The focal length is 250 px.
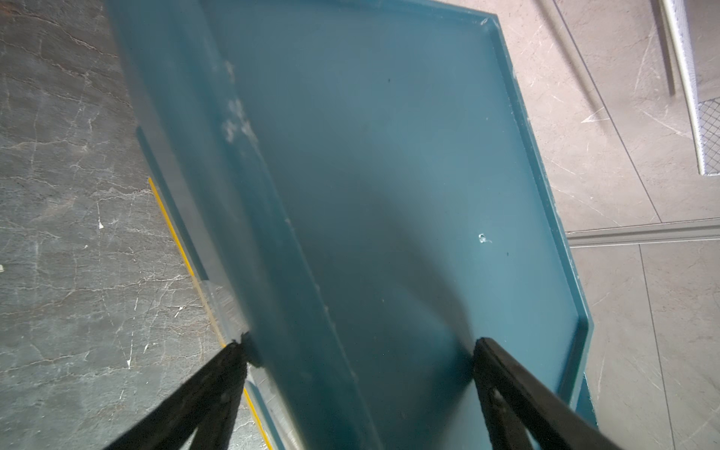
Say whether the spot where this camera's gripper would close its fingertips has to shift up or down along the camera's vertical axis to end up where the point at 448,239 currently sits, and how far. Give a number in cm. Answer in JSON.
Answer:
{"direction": "up", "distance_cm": 4.2}

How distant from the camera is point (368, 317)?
0.068 m

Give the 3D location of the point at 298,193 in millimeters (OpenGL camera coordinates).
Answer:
(-15, 5, -62)

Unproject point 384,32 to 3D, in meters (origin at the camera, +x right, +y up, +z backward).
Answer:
(0.009, 0.061, -0.090)

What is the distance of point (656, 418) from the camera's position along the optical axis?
0.542 m

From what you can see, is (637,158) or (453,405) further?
(637,158)

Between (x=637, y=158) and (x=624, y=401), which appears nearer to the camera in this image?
(x=637, y=158)

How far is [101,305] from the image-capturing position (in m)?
0.193

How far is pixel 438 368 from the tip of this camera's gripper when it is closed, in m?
0.030

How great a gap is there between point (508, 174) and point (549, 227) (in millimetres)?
55

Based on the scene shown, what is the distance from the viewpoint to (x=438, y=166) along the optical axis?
0.318 feet

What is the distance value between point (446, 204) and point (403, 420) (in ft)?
0.217

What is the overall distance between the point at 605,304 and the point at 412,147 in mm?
881

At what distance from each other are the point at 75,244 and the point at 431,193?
263 mm

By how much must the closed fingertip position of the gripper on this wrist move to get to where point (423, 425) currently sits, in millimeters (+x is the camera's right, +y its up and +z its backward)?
(19, -7, 22)

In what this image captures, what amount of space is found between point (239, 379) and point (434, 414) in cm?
6.9

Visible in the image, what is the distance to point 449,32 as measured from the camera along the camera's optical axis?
0.380 feet

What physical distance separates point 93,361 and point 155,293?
54 mm

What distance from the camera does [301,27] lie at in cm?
7.0

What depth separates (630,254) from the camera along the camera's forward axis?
2.136 feet

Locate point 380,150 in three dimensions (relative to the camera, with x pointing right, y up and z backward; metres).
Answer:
(0.007, 0.019, -0.080)

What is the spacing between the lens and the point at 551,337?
0.137 meters

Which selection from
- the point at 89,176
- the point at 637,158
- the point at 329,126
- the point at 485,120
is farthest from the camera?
the point at 637,158

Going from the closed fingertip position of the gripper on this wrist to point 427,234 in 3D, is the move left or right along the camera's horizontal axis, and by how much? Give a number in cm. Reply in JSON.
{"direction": "right", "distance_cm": 2.4}

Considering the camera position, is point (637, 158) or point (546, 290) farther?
point (637, 158)

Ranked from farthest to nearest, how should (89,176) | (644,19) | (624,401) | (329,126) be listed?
1. (624,401)
2. (644,19)
3. (89,176)
4. (329,126)

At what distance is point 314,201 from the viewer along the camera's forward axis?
0.210ft
